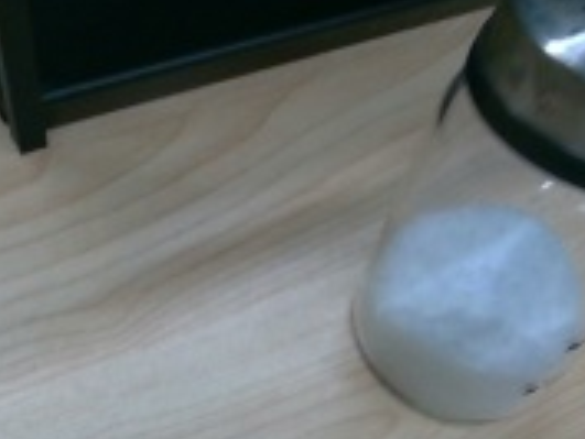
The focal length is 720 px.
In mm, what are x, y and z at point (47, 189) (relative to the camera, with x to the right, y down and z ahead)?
(-77, -9, 219)

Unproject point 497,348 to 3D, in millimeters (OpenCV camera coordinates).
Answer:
(45, 29, 163)

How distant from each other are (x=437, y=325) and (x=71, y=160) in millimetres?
130

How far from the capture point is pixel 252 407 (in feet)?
0.61

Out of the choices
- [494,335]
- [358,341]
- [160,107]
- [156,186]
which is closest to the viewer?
[494,335]

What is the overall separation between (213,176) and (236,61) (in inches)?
2.14

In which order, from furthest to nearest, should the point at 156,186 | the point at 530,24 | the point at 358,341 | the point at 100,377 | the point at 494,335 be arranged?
1. the point at 156,186
2. the point at 358,341
3. the point at 100,377
4. the point at 494,335
5. the point at 530,24

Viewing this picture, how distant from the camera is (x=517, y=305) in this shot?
152 mm

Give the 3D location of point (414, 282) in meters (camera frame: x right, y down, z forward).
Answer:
(0.027, 0.014, 0.164)

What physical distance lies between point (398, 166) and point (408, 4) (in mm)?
85

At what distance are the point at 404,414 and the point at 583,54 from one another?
0.349ft

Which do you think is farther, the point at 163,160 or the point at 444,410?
the point at 163,160

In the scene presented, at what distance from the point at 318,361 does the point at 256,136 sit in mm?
88

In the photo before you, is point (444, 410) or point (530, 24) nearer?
point (530, 24)

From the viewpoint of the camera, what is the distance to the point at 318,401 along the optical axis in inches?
7.51

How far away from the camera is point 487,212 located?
14.0 cm

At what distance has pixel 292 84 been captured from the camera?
0.28m

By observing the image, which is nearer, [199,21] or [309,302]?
[309,302]

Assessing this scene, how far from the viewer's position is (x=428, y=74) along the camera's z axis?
0.966 feet

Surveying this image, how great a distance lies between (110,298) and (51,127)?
0.07m

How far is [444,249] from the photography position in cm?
15.2

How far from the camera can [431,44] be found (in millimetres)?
309

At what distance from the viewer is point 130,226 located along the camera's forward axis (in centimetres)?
21.6
